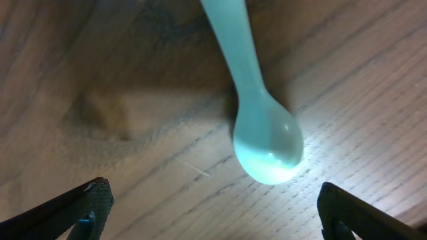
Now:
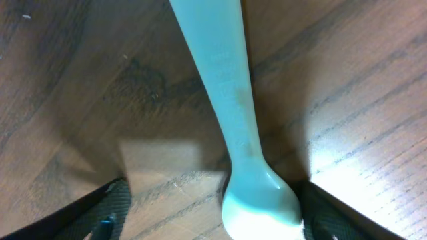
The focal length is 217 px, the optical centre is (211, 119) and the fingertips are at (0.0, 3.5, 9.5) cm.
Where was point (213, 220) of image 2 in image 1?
[216, 156]
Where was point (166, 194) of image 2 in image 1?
[174, 129]
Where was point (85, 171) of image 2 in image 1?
[100, 113]
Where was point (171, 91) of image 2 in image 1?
[178, 30]
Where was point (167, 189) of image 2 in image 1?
[174, 124]
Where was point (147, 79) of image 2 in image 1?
[158, 19]
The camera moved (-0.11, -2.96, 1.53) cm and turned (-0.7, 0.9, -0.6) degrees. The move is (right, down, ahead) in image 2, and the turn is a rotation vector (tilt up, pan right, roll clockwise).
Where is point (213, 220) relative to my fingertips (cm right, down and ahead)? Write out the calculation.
In image 1: (216, 156)
Lens distortion: small
With the camera's turn undone = (216, 156) rotated by (0.7, -0.9, 0.6) degrees = (212, 153)
Shift in y = 153 - 220 = -67 px
Pixels from centre = 153 - 119 = 34 px
Depth = (focal length × move down - pixels from centre × move ahead) / shift = (217 × (-2.96) - 34 × 1.53) / (-67) = (-642.32 - 52.02) / (-67) = -694.34 / (-67) = 10.4 cm
Right of the camera = (x - centre x) × depth / focal length = (213 - 211) × 10.4 / 217 = 0.1 cm
Down from the camera = (y - centre y) × depth / focal length = (220 - 119) × 10.4 / 217 = 4.8 cm
Offset = (right, down, depth) - fingertips = (0.1, 4.8, 10.4) - (0.0, 3.5, 9.5) = (0.1, 1.3, 0.9) cm
Between the fingers? maybe
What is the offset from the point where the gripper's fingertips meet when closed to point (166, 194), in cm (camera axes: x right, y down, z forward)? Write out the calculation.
In image 1: (174, 129)
Lens distortion: small
With the camera's turn undone = (174, 129) rotated by (0.7, -0.9, 0.6) degrees = (170, 126)
Shift in y = 126 - 194 = -68 px
Pixels from centre = 126 - 119 = 7 px
Depth = (focal length × move down - pixels from centre × move ahead) / shift = (217 × (-2.96) - 7 × 1.53) / (-68) = (-642.32 - 10.71) / (-68) = -653.03 / (-68) = 9.6 cm
Right of the camera = (x - centre x) × depth / focal length = (166 - 211) × 9.6 / 217 = -2.0 cm
Down from the camera = (y - centre y) × depth / focal length = (194 - 119) × 9.6 / 217 = 3.3 cm
Offset = (right, down, depth) - fingertips = (-2.0, 3.3, 9.6) - (0.0, 3.5, 9.5) = (-2.0, -0.2, 0.1) cm
Between the fingers? yes
